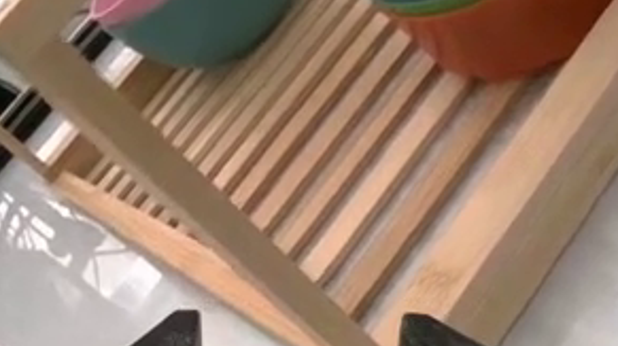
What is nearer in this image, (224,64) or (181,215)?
(181,215)

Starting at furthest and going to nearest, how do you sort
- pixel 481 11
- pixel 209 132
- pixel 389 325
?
pixel 209 132 → pixel 481 11 → pixel 389 325

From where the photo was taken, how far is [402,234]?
0.268 m

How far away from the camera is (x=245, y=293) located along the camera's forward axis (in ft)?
0.915

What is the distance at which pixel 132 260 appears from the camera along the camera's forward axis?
0.388 meters

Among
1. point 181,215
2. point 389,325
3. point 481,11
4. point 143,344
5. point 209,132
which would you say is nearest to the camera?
point 143,344

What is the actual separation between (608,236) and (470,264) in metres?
0.049

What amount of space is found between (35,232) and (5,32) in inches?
16.67

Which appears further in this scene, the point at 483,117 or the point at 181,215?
the point at 483,117

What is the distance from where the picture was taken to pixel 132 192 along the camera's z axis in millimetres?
431

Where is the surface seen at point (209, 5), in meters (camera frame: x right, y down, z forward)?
(-0.062, -0.101, 0.421)

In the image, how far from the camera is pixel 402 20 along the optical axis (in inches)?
11.05

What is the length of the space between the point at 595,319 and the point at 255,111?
0.242m

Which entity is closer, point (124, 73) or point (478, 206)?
point (478, 206)

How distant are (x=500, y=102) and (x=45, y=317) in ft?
0.953

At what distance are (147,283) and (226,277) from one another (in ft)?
0.279

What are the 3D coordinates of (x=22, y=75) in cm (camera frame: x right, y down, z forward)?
(-5.3, -1.8, 12.3)

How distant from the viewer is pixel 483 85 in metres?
0.304

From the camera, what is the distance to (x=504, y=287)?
0.688ft

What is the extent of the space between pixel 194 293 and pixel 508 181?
0.558 ft

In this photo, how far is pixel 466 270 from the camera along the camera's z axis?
0.672 ft

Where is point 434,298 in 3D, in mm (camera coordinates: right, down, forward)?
(36, 37, 204)

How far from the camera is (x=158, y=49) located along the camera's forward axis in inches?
17.30
